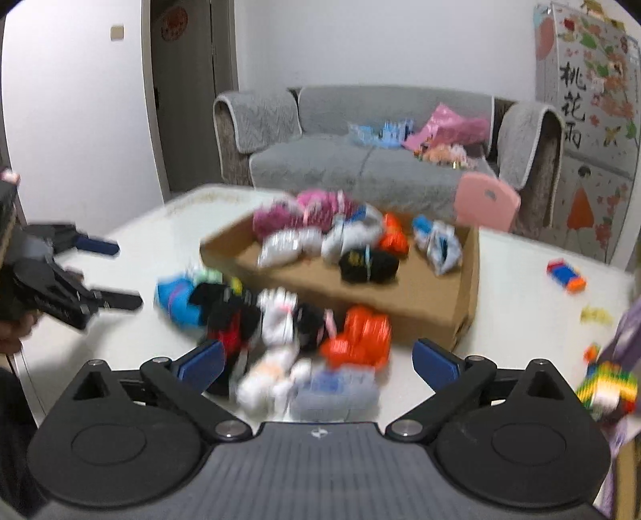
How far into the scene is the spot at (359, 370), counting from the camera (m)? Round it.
0.23 m
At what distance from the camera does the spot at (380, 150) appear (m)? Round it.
1.32 m
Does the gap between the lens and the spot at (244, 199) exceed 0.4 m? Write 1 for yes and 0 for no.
1
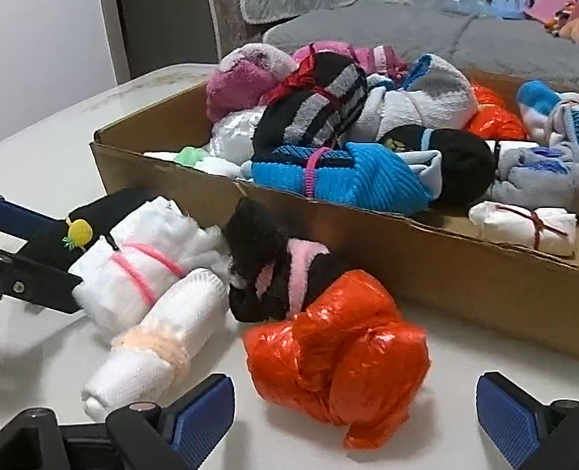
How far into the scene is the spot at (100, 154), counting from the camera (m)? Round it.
0.31 m
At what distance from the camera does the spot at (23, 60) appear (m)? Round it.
1.34 m
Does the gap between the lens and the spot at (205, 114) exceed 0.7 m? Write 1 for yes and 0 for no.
0
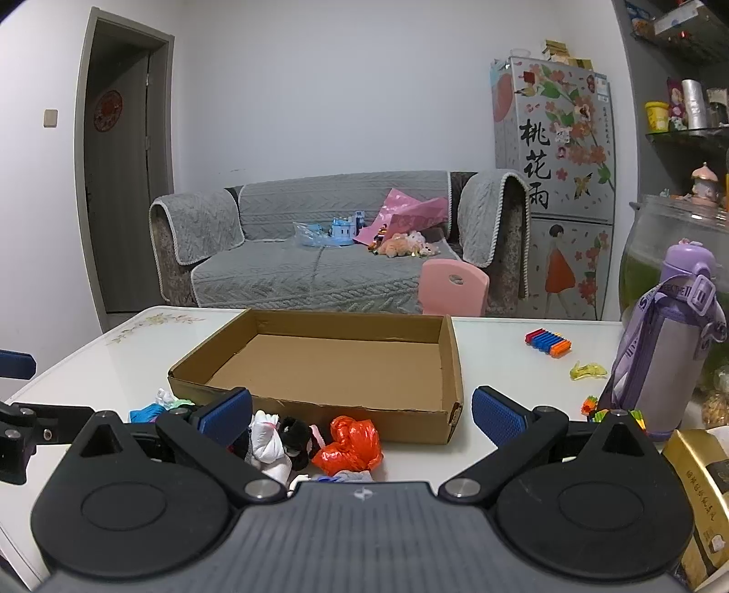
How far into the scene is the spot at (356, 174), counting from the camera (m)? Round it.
1.69 m
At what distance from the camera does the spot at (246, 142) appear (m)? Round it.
1.78 m
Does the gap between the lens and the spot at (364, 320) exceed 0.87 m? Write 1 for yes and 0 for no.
0
